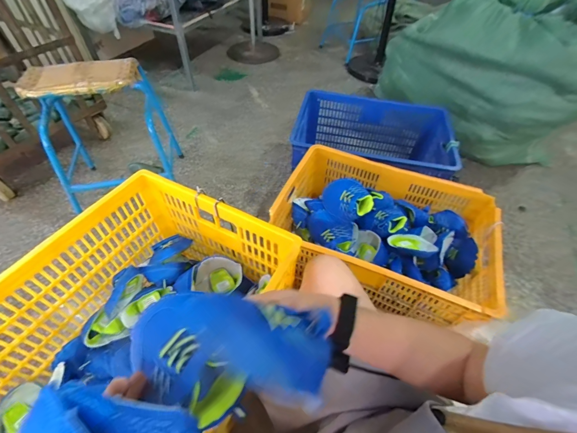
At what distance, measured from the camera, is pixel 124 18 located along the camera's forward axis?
1617 millimetres

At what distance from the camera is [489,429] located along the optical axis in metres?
0.209

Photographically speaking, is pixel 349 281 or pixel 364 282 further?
pixel 364 282

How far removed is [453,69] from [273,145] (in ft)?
2.902

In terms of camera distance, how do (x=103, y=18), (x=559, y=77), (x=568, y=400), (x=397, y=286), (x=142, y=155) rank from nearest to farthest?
(x=568, y=400), (x=397, y=286), (x=559, y=77), (x=142, y=155), (x=103, y=18)

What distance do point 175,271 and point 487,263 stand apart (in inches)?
32.47

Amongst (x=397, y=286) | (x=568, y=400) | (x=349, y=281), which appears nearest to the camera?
(x=568, y=400)

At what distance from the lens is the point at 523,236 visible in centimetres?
119.7

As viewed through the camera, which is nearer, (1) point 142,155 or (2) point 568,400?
(2) point 568,400

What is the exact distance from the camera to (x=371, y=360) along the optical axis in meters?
0.372

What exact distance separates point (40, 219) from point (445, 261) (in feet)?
4.929

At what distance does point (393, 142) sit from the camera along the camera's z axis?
1.397 meters

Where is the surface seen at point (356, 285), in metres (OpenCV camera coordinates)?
(0.141, 0.142, 0.597)

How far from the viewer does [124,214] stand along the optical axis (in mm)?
738

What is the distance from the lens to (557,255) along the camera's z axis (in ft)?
3.751

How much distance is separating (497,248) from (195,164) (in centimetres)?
122.4

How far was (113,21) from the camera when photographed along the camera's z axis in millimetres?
1659

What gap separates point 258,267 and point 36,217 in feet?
3.257

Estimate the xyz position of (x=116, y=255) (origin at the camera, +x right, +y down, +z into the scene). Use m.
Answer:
(-0.455, 0.103, 0.763)

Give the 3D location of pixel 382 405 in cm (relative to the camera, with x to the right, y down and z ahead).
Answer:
(14.4, 29.0, 44.3)

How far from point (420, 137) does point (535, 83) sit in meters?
0.422

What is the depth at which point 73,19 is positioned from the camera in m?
1.749
